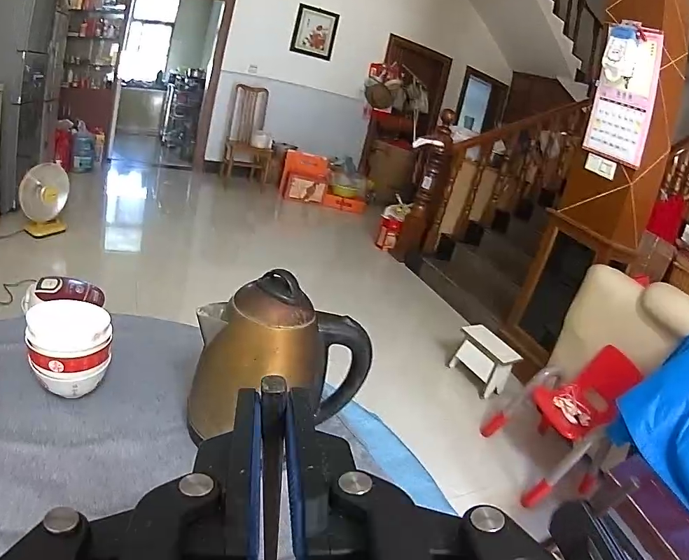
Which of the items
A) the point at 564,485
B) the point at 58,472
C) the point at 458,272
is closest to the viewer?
the point at 58,472

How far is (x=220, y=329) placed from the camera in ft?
1.47

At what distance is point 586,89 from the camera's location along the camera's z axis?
14.036ft

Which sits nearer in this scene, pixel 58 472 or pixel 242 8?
pixel 58 472

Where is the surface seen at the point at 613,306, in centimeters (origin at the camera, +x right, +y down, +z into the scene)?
(112.4, 10.0, 152.9)

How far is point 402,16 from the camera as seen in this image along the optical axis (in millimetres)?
4367

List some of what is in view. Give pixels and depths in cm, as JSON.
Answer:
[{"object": "black handle", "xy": [360, 353], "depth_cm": 52.3}]

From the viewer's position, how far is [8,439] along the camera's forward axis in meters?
0.37

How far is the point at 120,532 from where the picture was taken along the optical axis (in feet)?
0.21

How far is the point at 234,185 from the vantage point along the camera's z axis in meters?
4.15

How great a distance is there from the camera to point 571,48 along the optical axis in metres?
4.19

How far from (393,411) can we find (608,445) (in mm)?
923

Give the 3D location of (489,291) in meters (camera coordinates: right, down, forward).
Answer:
(0.965, 0.071, 2.732)

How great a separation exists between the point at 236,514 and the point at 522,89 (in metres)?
6.33

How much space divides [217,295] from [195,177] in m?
2.45

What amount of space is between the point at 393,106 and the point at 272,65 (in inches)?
60.44

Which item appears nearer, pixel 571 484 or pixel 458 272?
pixel 571 484

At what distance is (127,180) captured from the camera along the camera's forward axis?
346.3cm
